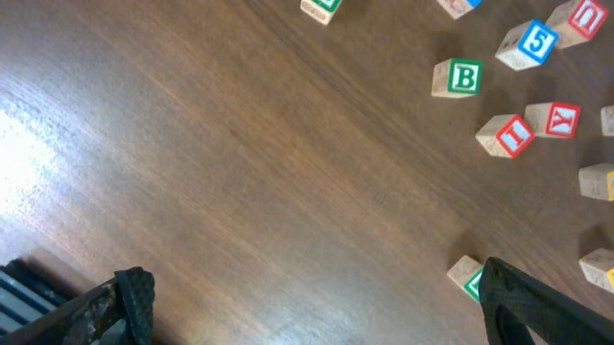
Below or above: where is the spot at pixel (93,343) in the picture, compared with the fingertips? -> below
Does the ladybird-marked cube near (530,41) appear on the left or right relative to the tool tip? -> right
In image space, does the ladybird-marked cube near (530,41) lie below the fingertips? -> no
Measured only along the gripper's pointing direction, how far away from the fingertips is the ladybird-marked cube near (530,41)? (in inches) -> 9.1in
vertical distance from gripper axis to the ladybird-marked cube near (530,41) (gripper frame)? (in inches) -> up: 2.2in
